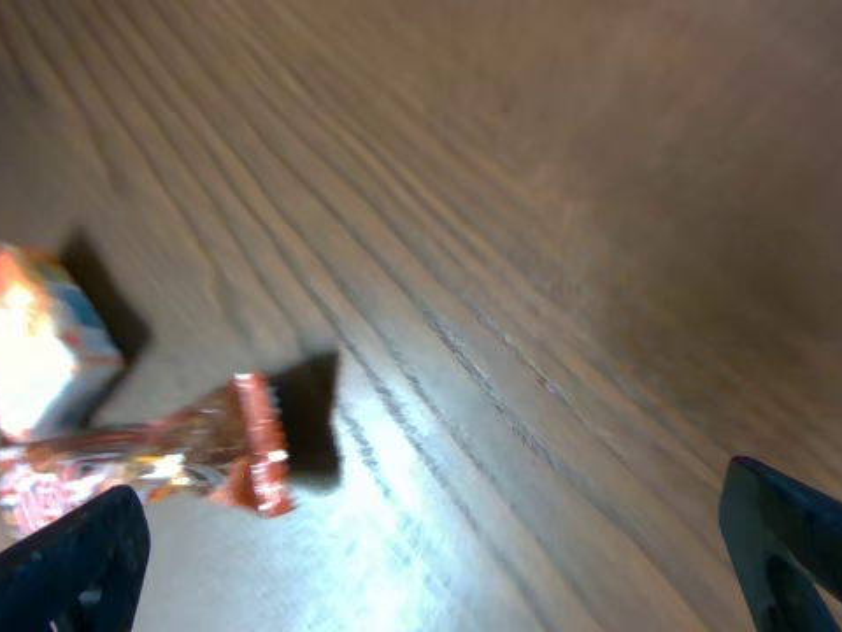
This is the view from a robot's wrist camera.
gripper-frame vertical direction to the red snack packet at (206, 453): Down
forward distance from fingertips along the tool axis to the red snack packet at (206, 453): 3.4 inches
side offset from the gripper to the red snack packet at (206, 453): Left 2.9 inches
